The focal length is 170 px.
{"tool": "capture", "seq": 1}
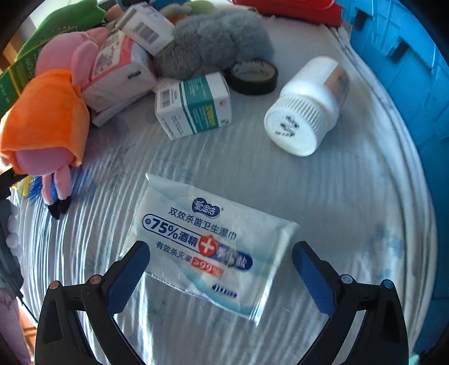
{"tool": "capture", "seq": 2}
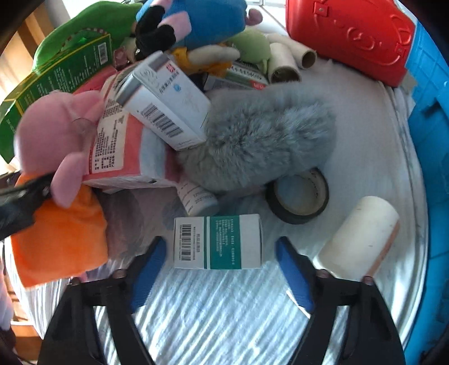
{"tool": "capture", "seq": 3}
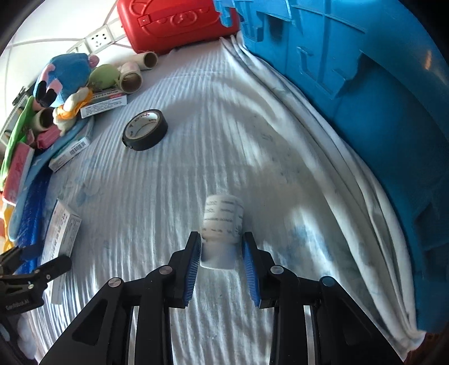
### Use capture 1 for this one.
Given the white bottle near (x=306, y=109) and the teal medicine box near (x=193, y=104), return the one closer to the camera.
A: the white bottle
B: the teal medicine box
A

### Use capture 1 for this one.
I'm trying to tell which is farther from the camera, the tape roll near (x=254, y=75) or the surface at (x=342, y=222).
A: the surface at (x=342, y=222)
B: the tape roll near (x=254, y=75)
B

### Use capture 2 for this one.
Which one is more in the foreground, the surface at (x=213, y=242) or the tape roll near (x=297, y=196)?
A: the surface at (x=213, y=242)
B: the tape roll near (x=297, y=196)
A

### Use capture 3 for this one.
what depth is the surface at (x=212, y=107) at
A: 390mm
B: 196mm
B

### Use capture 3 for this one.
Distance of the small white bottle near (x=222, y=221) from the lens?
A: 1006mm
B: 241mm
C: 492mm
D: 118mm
D

